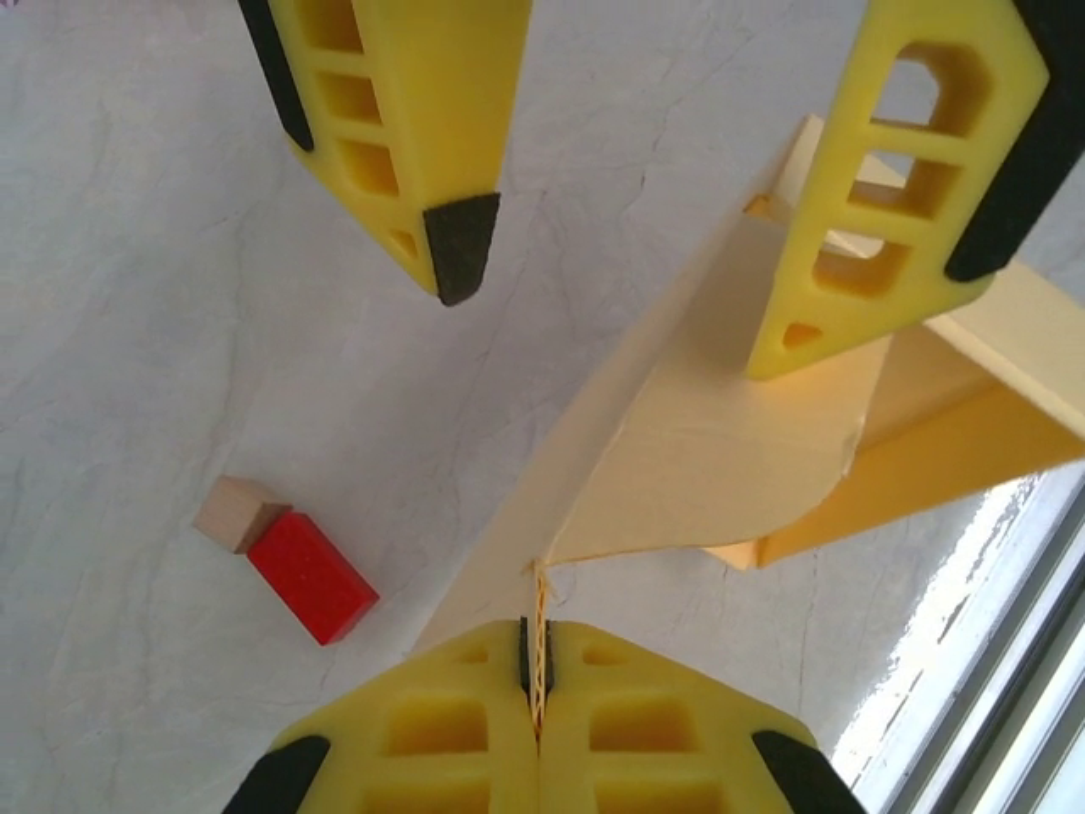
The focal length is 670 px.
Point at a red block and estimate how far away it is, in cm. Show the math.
Pixel: (295, 558)
Endpoints: (269, 530), (353, 625)
Size in the image = sqrt((353 - 269)**2 + (625 - 530)**2) = 127 px
Real size ~ 6.5 cm
Distance = focal length * real size / size in the image = 670 * 6.5 / 127 = 34.3 cm
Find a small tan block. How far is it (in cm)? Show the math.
Pixel: (239, 509)
Endpoints: (220, 543), (260, 484)
Size in the image = sqrt((260 - 220)**2 + (543 - 484)**2) = 71 px
Real size ~ 3.5 cm
Distance = focal length * real size / size in the image = 670 * 3.5 / 71 = 33.0 cm
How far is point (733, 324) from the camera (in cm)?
12.2
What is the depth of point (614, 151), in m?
0.367
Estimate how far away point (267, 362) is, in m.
0.381
